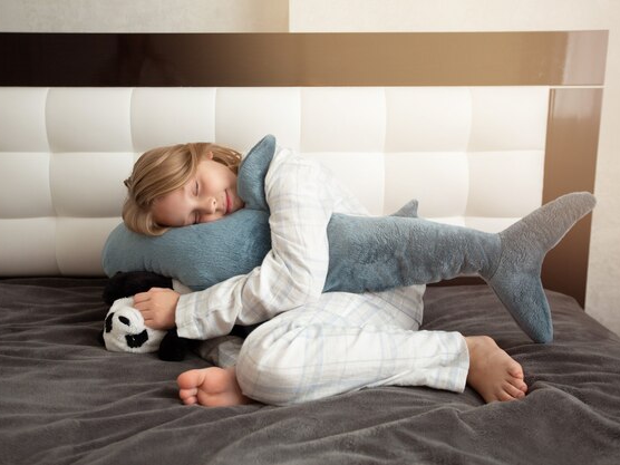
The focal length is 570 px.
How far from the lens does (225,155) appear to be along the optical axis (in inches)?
54.6

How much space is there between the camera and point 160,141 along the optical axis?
5.25ft

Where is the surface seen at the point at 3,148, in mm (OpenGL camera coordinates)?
(-872, 238, -1612)

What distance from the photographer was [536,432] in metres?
0.85

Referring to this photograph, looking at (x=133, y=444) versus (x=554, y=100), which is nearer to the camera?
(x=133, y=444)

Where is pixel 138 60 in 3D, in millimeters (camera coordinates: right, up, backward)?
(-477, 479, -1586)

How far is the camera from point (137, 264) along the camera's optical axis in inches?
51.2

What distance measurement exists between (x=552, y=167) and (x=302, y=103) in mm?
744

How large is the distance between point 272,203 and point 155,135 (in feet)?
1.87

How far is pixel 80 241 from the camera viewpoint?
5.38 ft

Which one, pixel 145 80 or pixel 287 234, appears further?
pixel 145 80

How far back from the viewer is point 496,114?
1.62 metres

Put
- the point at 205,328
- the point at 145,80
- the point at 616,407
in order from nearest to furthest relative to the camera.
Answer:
1. the point at 616,407
2. the point at 205,328
3. the point at 145,80

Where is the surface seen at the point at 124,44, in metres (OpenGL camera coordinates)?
(-0.51, 0.52, -1.57)

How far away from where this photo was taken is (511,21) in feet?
5.80

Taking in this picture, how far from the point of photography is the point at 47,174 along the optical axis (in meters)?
1.61

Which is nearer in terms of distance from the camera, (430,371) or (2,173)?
(430,371)

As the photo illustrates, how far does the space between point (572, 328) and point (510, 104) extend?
65 centimetres

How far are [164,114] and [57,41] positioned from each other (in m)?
0.35

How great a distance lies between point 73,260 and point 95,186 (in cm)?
23

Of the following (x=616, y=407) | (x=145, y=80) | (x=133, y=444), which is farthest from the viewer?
(x=145, y=80)

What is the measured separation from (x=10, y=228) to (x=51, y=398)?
2.75 ft

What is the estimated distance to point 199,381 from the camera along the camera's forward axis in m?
0.98
